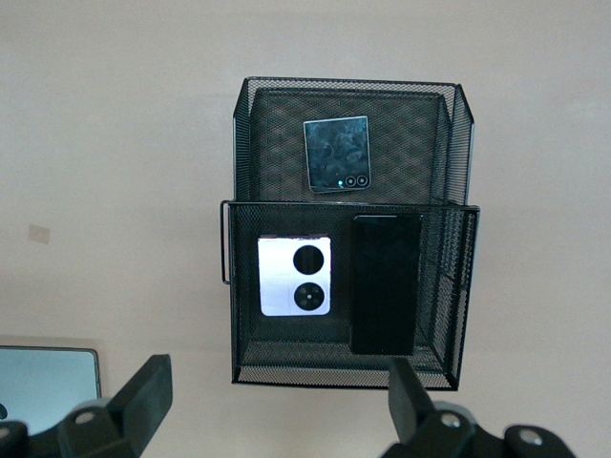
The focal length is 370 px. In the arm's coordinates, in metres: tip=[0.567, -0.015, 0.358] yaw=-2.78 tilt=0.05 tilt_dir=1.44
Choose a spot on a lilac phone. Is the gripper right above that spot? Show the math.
Lilac phone: at (295, 276)
Spot straight below the gripper: (300, 255)
Offset right in the picture ≈ -0.005 m
Offset up in the picture ≈ -0.022 m
Picture right, in the arm's axes = (cos(yaw), sin(yaw)) = (cos(-2.78), sin(-2.78)) = (-0.935, -0.354)
Picture up, in the arm's axes = (-sin(yaw), cos(yaw)) = (0.354, -0.935)
Move = offset right × picture right + offset up × picture up = -0.005 × (-0.935, -0.354) + (-0.022) × (0.354, -0.935) = (-0.003, 0.022) m
Target = tip + move = (0.567, -0.015) + (-0.003, 0.022) = (0.564, 0.007) m
Length of the move = √((-0.003)² + 0.022²) = 0.022 m
Lined up (within 0.02 m)? 0.022 ≥ 0.02, so no
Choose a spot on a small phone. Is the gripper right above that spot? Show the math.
Small phone: at (336, 155)
Spot straight below the gripper: (300, 255)
Offset right in the picture ≈ 0.041 m
Offset up in the picture ≈ 0.104 m
Picture right, in the arm's axes = (cos(yaw), sin(yaw)) = (cos(-2.78), sin(-2.78)) = (-0.935, -0.354)
Picture up, in the arm's axes = (-sin(yaw), cos(yaw)) = (0.354, -0.935)
Move = offset right × picture right + offset up × picture up = 0.041 × (-0.935, -0.354) + 0.104 × (0.354, -0.935) = (-0.002, -0.112) m
Target = tip + move = (0.567, -0.015) + (-0.002, -0.112) = (0.565, -0.127) m
Length of the move = √((-0.002)² + (-0.112)²) = 0.112 m
Lined up (within 0.02 m)? 0.112 ≥ 0.02, so no
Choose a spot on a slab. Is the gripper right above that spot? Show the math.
Slab: at (386, 283)
Spot straight below the gripper: (300, 255)
Offset right in the picture ≈ 0.093 m
Offset up in the picture ≈ -0.035 m
Picture right, in the arm's axes = (cos(yaw), sin(yaw)) = (cos(-2.78), sin(-2.78)) = (-0.935, -0.354)
Picture up, in the arm's axes = (-sin(yaw), cos(yaw)) = (0.354, -0.935)
Move = offset right × picture right + offset up × picture up = 0.093 × (-0.935, -0.354) + (-0.035) × (0.354, -0.935) = (-0.099, 0.000) m
Target = tip + move = (0.567, -0.015) + (-0.099, 0.000) = (0.468, -0.015) m
Length of the move = √((-0.099)² + 0.000²) = 0.099 m
Lined up (within 0.02 m)? 0.099 ≥ 0.02, so no
